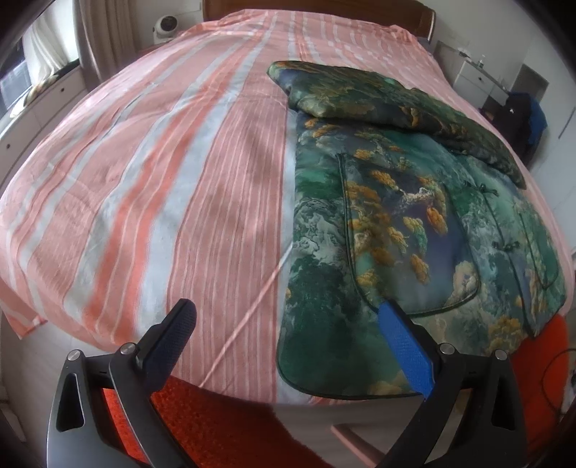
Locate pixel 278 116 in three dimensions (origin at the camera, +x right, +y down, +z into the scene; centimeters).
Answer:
(-1.0, -16.9, 27.3)

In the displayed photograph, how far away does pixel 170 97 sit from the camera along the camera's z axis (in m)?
0.29

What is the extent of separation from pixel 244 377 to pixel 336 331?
0.07 metres

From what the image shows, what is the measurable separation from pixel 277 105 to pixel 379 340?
324mm

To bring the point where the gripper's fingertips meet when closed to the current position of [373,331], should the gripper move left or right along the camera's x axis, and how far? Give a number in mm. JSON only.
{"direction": "right", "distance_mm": 56}

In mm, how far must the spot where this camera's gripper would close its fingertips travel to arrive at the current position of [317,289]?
20

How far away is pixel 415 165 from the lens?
21.2 centimetres

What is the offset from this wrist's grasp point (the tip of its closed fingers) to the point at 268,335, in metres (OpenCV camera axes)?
(-0.012, 0.032, 0.016)

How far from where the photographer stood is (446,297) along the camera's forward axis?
13.9 cm

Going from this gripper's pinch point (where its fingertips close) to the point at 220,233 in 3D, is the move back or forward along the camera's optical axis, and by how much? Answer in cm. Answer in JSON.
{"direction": "forward", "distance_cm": 4.5}

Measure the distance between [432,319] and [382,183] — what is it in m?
0.12

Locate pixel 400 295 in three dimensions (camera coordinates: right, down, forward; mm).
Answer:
(80, 38, 138)

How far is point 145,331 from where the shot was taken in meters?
0.13

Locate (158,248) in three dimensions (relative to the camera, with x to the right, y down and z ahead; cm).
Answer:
(-10.5, 0.7, 16.3)

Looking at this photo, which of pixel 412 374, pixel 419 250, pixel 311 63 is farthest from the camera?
pixel 311 63

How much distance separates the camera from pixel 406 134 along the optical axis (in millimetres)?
257

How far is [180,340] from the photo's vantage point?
8.4cm

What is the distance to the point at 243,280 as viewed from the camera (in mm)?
160

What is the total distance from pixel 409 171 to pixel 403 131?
110mm

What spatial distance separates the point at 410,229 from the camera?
0.16m

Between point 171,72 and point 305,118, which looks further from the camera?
point 171,72

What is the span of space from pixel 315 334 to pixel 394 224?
105 mm

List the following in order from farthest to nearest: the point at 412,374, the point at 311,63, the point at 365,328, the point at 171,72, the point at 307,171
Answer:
the point at 171,72 > the point at 311,63 > the point at 307,171 > the point at 365,328 > the point at 412,374

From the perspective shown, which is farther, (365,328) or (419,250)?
(419,250)

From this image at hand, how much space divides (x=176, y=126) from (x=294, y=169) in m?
0.18

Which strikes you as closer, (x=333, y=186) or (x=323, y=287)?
(x=323, y=287)

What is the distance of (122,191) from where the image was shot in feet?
0.61
